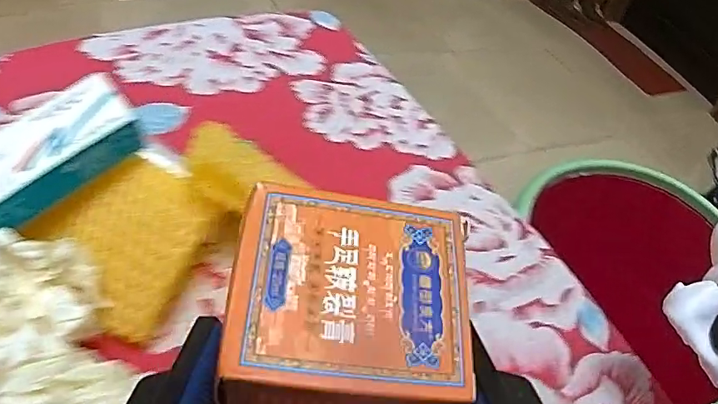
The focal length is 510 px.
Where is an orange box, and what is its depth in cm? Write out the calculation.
Pixel: (347, 317)
Edge pixels: (227, 301), (469, 335)
Size in the image = sqrt((469 - 227)^2 + (335 - 301)^2) = 244 px
Real size ≈ 4.8 cm
Distance from the camera = focal length * real size / size in the image = 510 * 4.8 / 244 = 10.0 cm
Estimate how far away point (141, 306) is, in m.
0.194
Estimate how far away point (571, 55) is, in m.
1.883
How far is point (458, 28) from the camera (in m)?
1.792
